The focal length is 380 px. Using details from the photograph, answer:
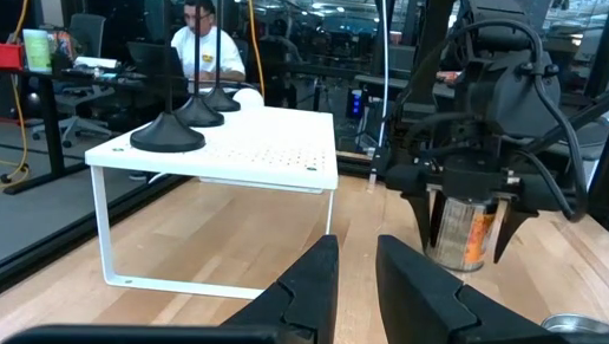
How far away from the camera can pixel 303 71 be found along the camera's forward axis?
3241 mm

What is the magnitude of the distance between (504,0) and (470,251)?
282 mm

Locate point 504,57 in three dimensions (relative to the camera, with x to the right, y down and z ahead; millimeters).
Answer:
(195, -112, 367)

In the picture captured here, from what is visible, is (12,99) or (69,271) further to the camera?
(12,99)

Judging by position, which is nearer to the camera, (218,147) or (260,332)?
(260,332)

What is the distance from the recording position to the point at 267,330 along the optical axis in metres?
0.04

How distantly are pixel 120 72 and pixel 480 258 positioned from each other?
2.43 metres

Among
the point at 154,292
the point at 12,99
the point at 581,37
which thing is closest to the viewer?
the point at 154,292

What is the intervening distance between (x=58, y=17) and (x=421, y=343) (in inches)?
160.47

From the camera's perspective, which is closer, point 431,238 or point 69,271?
point 69,271

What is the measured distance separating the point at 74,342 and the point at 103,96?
3110 millimetres

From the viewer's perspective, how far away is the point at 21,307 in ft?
1.10

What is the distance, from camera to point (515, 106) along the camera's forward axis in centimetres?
33.8

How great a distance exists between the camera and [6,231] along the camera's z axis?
6.612ft

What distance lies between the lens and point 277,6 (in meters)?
3.18

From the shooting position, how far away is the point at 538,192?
1.267 ft

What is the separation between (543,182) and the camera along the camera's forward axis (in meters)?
0.39

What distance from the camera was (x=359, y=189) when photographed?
2.255 feet

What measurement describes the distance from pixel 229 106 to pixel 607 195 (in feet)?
2.16

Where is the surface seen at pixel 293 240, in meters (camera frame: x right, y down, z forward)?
(-0.014, 0.088, 0.490)

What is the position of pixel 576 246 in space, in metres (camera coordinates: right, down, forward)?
(0.403, 0.110, 0.542)

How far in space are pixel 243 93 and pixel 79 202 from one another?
220.6cm

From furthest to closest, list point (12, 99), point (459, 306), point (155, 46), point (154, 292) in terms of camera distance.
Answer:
point (12, 99) > point (155, 46) > point (154, 292) > point (459, 306)
